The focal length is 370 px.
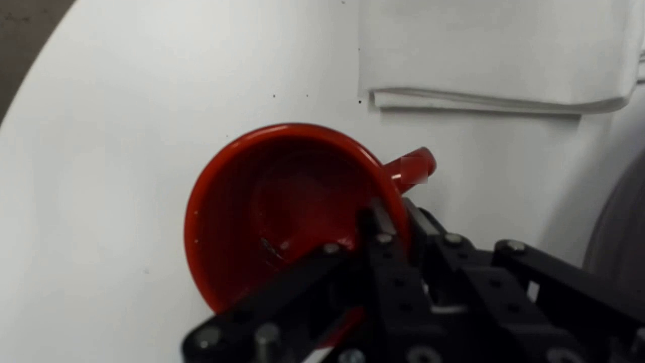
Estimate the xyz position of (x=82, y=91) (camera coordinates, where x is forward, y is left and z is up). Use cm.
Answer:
(24.7, 16.0, 6.1)

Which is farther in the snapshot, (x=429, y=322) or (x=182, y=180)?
(x=182, y=180)

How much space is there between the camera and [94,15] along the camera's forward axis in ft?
0.80

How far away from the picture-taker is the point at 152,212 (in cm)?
24.9

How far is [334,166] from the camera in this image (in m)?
0.20

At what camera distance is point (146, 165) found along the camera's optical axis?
0.25 metres

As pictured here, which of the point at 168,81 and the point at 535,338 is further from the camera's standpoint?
the point at 168,81

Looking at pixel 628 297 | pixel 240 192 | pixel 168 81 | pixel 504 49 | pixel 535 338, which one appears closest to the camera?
pixel 535 338

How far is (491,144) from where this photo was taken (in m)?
0.24

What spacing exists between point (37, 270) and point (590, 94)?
0.37m

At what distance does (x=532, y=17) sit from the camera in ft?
0.71

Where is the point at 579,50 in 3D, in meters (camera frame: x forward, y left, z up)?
(0.214, -0.149, 0.077)

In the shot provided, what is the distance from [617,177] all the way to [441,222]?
11.4 cm

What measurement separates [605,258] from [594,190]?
0.06 meters

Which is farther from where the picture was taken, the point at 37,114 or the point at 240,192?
the point at 37,114

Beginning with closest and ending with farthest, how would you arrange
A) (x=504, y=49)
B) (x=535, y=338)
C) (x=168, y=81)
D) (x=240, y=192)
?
(x=535, y=338)
(x=240, y=192)
(x=504, y=49)
(x=168, y=81)

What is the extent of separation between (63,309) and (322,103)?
228mm

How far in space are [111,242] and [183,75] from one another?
0.405ft

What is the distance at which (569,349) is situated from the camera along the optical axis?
7.4cm

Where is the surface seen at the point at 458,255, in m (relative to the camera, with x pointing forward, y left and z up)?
(0.119, -0.044, -0.024)

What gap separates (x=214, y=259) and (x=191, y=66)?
13.7 cm

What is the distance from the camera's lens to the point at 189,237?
0.16 m

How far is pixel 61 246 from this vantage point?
253 millimetres
